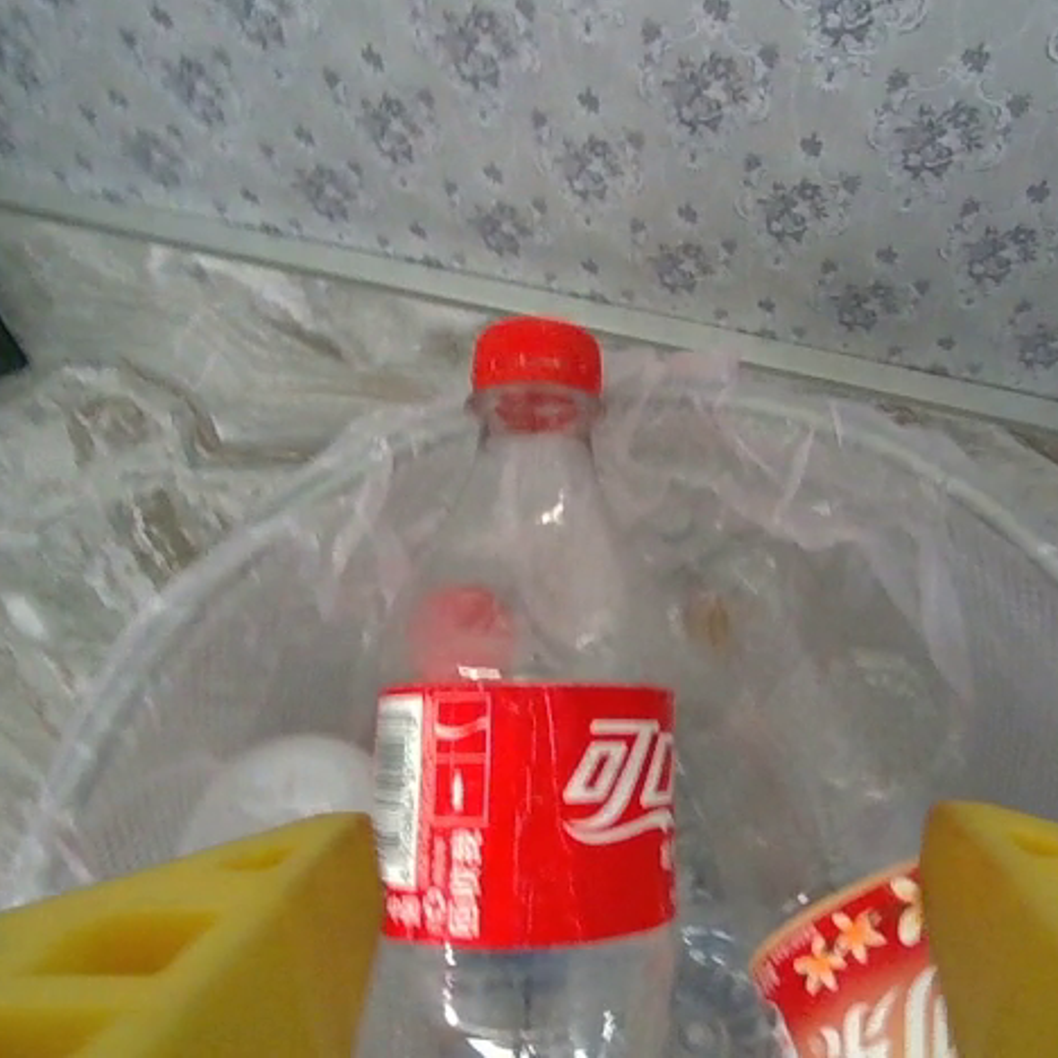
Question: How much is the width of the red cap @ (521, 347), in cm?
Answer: 1.5 cm.

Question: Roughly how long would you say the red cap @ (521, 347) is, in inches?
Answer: 1.1 in.

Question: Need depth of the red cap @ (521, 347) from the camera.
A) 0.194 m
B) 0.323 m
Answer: A

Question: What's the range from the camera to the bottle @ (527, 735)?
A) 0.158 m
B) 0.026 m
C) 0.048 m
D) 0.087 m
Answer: A

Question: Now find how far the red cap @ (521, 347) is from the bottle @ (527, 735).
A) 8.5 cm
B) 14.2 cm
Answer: A

